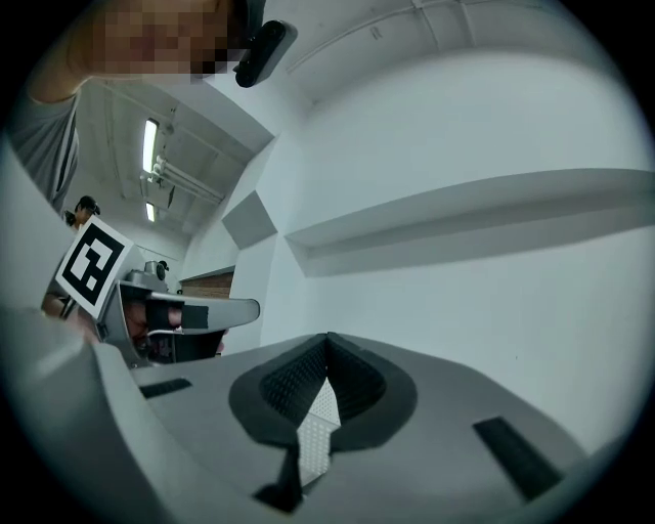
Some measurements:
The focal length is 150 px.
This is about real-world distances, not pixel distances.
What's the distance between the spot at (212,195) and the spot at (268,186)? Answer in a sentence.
The estimated distance from the spot at (268,186) to the spot at (212,195) is 2.381 m.
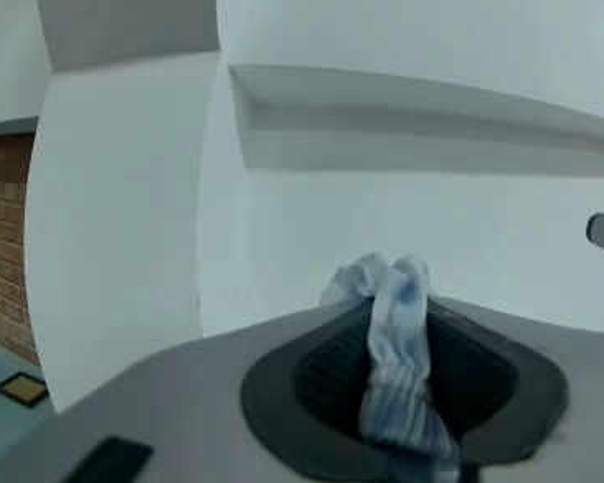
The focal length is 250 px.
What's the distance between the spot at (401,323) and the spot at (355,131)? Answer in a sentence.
The estimated distance from the spot at (355,131) to the spot at (401,323) is 0.489 m.
